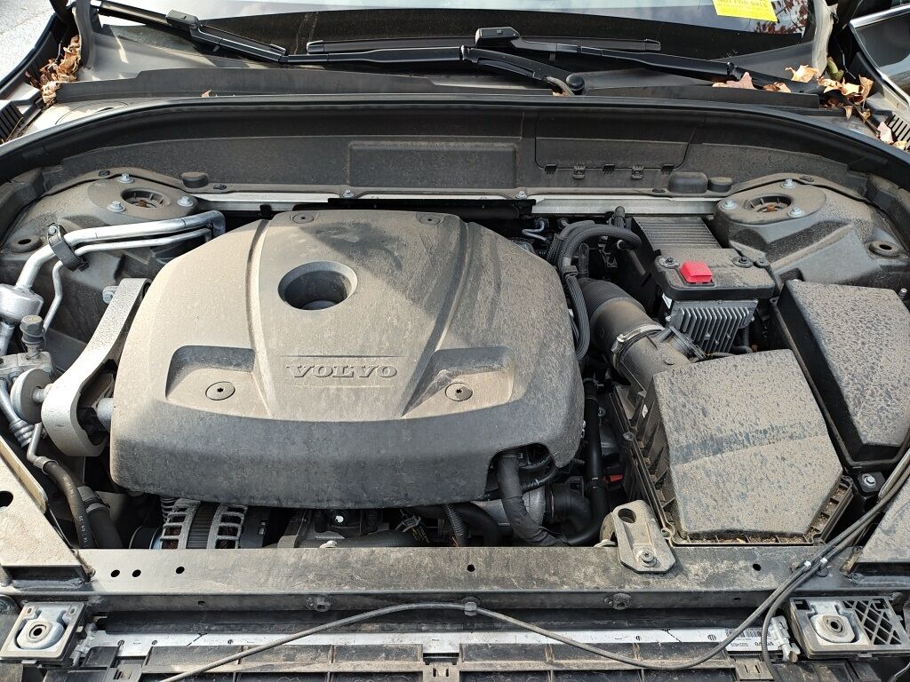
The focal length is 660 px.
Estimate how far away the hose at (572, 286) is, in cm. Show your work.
Edge pixels: (638, 237), (577, 360)
Real size ≈ 23.2 cm
Apparent size = √((638 − 577)² + (360 − 237)²) = 137 px
Depth = focal length × real size ÷ apparent size = 660 × 23.2 ÷ 137 = 111.8 cm
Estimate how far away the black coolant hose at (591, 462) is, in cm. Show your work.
Edge pixels: (595, 384), (577, 545)
Real size ≈ 24.8 cm
Apparent size = √((595 − 577)² + (545 − 384)²) = 162 px
Depth = focal length × real size ÷ apparent size = 660 × 24.8 ÷ 162 = 101.0 cm
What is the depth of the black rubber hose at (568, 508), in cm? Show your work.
Edge pixels: (572, 488), (572, 531)
Real size ≈ 6.5 cm
Apparent size = 531 − 488 = 43 px
Depth = focal length × real size ÷ apparent size = 660 × 6.5 ÷ 43 = 99.8 cm
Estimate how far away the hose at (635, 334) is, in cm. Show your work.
Edge pixels: (580, 279), (662, 371)
Real size ≈ 19.3 cm
Apparent size = √((662 − 580)² + (371 − 279)²) = 123 px
Depth = focal length × real size ÷ apparent size = 660 × 19.3 ÷ 123 = 103.6 cm
